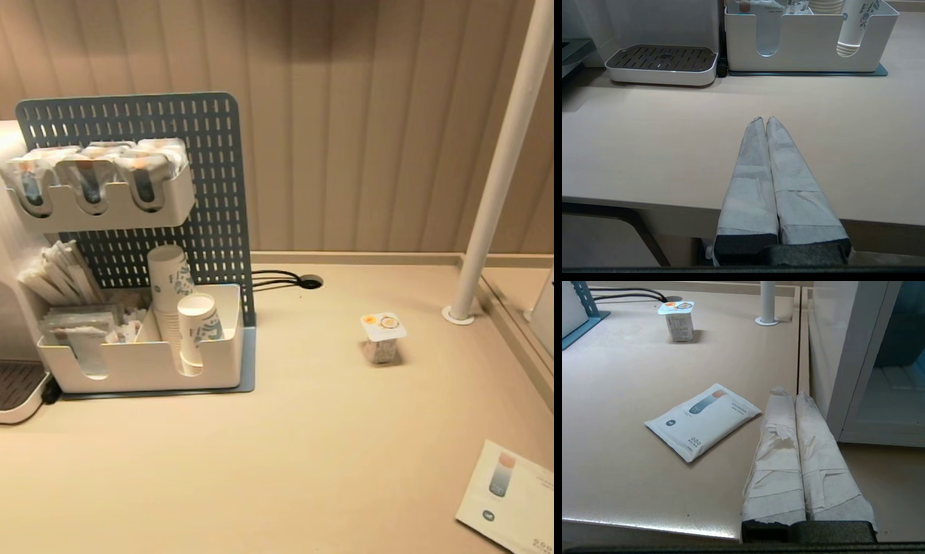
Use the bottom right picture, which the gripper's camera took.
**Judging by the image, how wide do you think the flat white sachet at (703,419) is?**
12.1 cm.

